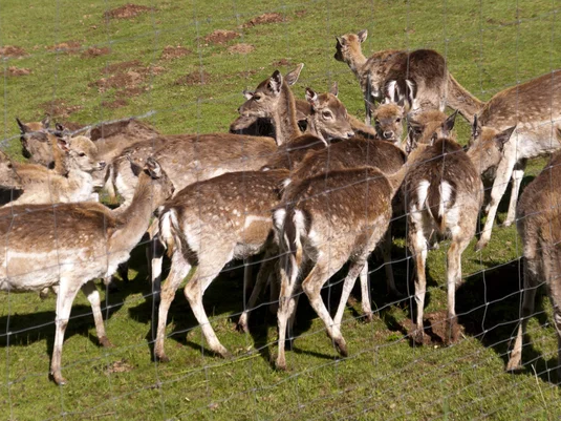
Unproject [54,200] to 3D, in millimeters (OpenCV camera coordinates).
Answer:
(-2384, -110, 8244)

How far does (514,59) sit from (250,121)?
6.01 metres

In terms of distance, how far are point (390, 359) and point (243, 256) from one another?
1.50 meters

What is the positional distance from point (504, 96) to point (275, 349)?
4164mm

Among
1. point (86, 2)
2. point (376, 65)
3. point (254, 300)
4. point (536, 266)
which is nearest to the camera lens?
point (536, 266)

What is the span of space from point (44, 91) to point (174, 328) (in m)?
9.43

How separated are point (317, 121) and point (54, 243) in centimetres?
399

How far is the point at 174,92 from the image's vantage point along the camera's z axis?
14128 mm

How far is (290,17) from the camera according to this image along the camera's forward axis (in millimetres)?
18045

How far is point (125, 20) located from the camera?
18392mm

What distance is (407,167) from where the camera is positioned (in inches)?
280

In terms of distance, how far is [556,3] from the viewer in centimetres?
1611

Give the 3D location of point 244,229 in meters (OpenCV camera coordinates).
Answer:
(-0.29, 0.15, 6.38)

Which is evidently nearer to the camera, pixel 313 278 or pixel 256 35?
pixel 313 278

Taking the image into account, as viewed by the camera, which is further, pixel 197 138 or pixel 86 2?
pixel 86 2

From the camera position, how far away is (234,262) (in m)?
8.05

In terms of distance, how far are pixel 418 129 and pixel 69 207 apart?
12.7 ft

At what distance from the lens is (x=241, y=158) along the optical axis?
8.16 m

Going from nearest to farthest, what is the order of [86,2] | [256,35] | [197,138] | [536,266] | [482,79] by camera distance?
[536,266] < [197,138] < [482,79] < [256,35] < [86,2]

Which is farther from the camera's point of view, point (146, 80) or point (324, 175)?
point (146, 80)

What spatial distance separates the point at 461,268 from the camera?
7.46 meters

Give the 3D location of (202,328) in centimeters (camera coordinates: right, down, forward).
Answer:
(-63, 95, 629)

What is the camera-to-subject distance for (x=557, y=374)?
559cm
